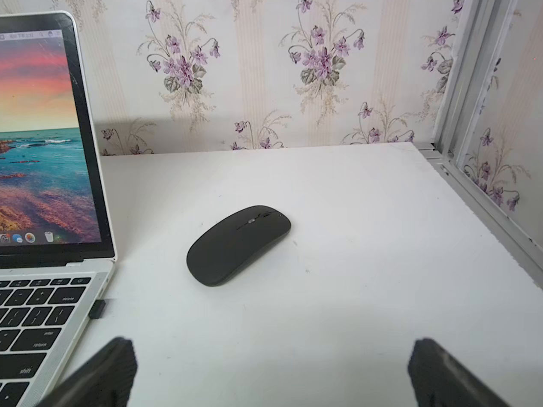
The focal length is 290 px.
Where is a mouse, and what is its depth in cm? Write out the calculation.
Pixel: (236, 241)
Edge pixels: (193, 275), (275, 209)
Size in the image = sqrt((275 - 193)**2 + (275 - 209)**2) = 105 px
Physical size ~ 10.7 cm
Distance = focal length * physical size / size in the image = 290 * 10.7 / 105 = 29.6 cm
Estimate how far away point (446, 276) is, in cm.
25.9
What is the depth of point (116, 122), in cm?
48.3
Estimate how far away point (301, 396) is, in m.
0.19
